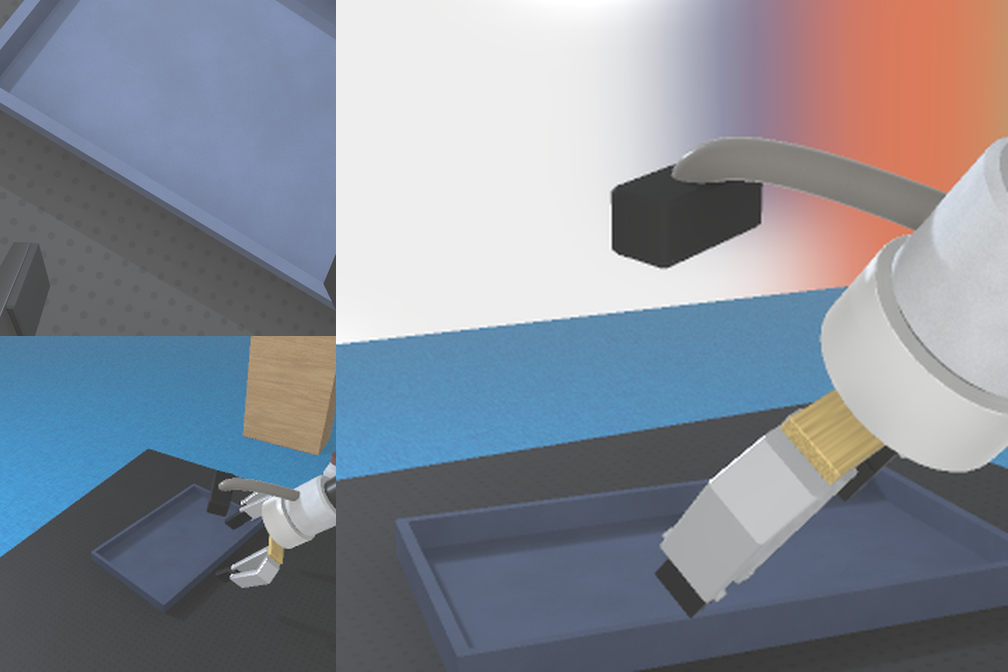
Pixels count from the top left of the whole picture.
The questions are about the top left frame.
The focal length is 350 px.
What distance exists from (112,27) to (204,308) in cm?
14.5

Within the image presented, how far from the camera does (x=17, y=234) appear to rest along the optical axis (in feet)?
0.50

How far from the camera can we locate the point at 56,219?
0.512ft

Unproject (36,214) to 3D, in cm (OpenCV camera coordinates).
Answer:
(-5.9, 2.1, 15.5)

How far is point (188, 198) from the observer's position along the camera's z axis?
0.546ft

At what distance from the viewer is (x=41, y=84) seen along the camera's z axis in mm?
163

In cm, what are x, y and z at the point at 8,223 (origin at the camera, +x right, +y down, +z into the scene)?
(-7.1, 2.5, 15.2)

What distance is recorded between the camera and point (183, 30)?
0.598ft

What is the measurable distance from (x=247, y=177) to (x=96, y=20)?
11.0 cm

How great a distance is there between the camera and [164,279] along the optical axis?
161 millimetres

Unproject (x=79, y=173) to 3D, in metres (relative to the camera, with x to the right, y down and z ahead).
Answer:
(-0.042, 0.002, 0.162)

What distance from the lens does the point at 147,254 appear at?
0.16 metres

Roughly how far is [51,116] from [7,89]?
2.4cm

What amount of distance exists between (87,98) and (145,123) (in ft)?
0.10

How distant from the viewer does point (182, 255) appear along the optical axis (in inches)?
6.46

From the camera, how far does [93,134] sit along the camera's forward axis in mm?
163

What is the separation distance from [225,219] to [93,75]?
96 mm

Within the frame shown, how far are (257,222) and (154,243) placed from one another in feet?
0.17
